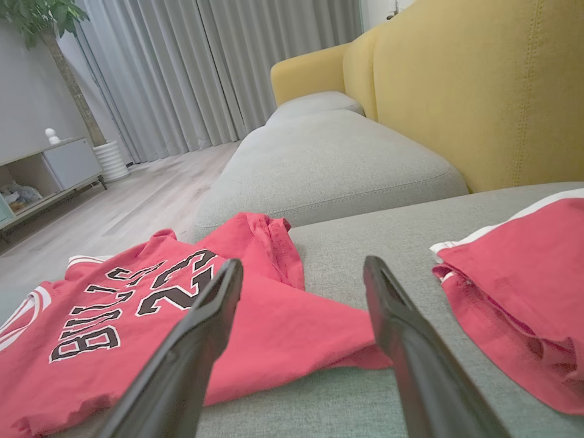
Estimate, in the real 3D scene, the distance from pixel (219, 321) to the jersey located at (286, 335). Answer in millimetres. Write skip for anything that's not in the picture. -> 120mm
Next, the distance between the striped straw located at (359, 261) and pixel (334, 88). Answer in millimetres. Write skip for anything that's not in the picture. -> skip
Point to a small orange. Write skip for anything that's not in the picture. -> skip
